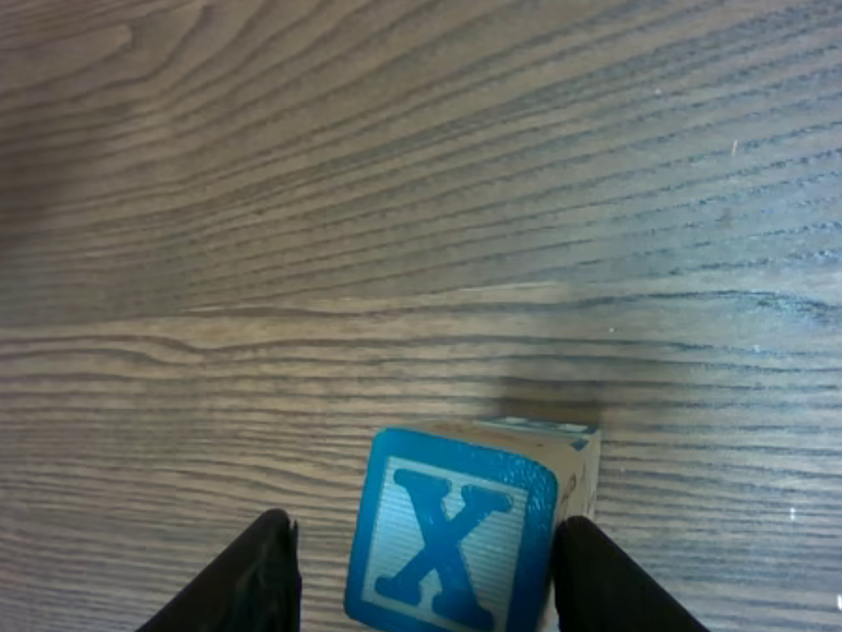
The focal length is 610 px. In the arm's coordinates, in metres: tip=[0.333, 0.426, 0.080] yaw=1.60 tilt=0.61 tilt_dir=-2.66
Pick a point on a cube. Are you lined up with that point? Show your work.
Cube: at (473, 484)
Where the gripper would land if it went straight down: (439, 547)
Gap right in the image ≈ 0.006 m
Gap up in the image ≈ 0.011 m
Image right, in the arm's axes = (cos(yaw), sin(yaw)) = (cos(1.60), sin(1.60)) = (-0.029, 1.000)
Image up, in the arm's axes = (-sin(yaw), cos(yaw)) = (-1.000, -0.029)
Move = gap right × image right + gap up × image up = 0.006 × (-0.029, 1.000) + 0.011 × (-1.000, -0.029) = (-0.011, 0.006) m
Goal = tip + move = (0.333, 0.426) + (-0.011, 0.006) = (0.322, 0.432) m
Distance to move = √((-0.011)² + 0.006²) = 0.013 m
Lined up (within 0.02 m)? 0.013 < 0.02, so yes
